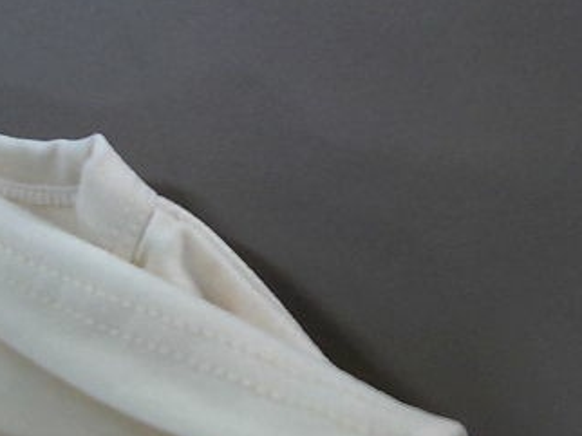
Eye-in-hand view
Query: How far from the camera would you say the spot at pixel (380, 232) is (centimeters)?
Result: Depth: 20.8 centimeters.
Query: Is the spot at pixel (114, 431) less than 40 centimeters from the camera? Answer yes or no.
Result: yes
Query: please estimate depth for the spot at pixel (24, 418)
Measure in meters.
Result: I'd estimate 0.205 meters.
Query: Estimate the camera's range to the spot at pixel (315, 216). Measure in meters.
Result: 0.212 meters.
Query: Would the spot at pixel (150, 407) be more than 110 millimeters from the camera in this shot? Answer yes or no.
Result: yes
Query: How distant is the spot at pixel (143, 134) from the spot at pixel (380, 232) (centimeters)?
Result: Estimated: 6.8 centimeters.
